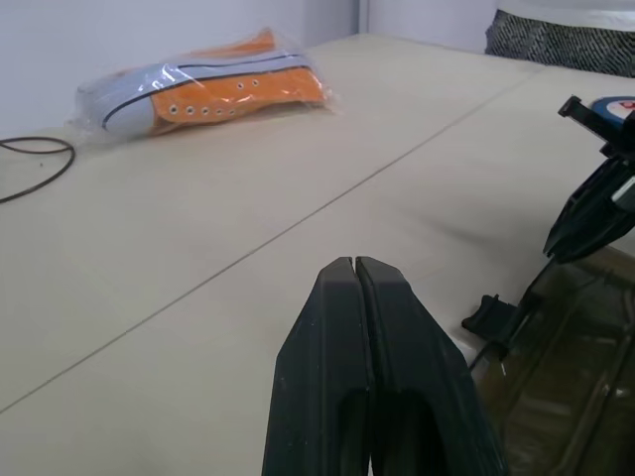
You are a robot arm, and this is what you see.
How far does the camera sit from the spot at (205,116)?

about 43.6 cm

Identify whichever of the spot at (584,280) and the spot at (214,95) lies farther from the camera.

the spot at (214,95)

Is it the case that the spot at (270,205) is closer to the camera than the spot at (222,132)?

yes

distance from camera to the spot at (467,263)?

about 26.5 cm

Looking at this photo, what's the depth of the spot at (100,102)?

about 39.3 cm

